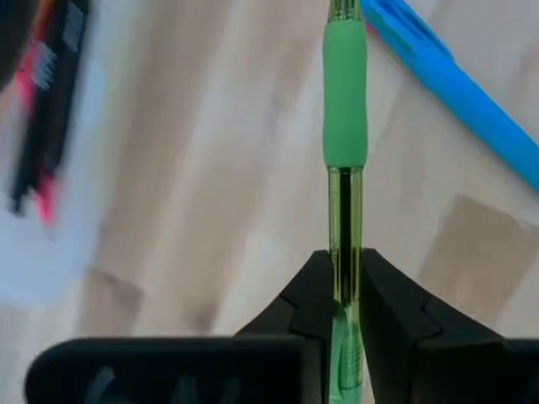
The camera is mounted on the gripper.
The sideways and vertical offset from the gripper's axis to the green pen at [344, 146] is 3 millimeters left and 39 millimeters up.
